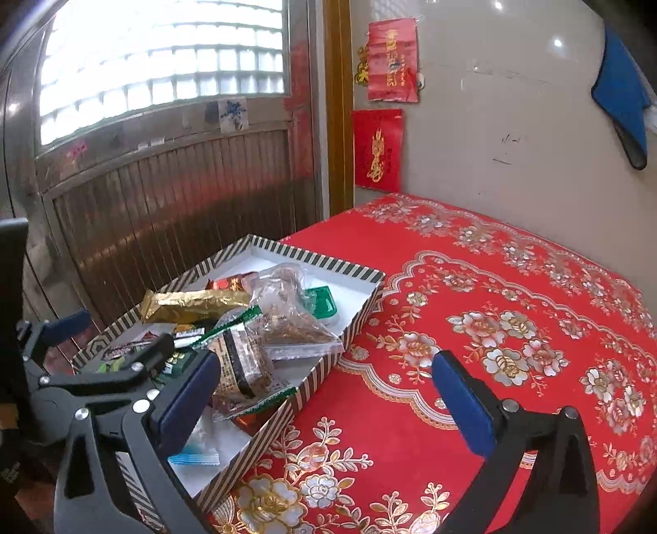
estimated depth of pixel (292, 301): 211 millimeters
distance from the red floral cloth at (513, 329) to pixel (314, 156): 681 millimeters
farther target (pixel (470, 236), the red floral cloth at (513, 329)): pixel (470, 236)
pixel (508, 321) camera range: 256 millimeters
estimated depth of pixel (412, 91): 521 millimeters
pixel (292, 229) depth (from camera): 753 millimeters
